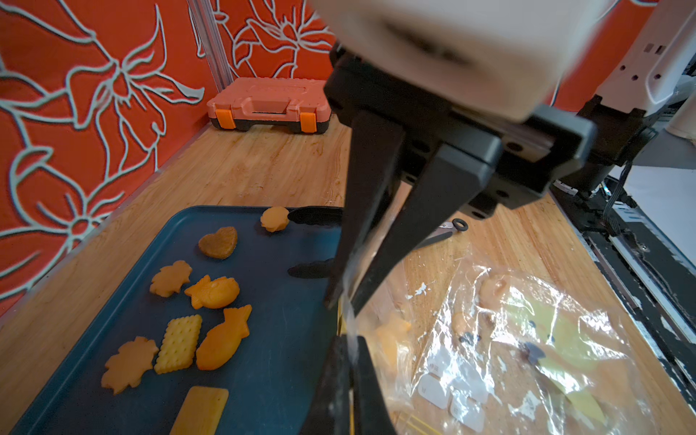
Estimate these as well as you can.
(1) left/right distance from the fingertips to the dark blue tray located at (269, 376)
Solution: 79 millimetres to the left
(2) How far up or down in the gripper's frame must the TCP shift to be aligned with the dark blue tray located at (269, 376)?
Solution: 149 millimetres down
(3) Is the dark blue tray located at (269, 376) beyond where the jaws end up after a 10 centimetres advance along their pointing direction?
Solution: no
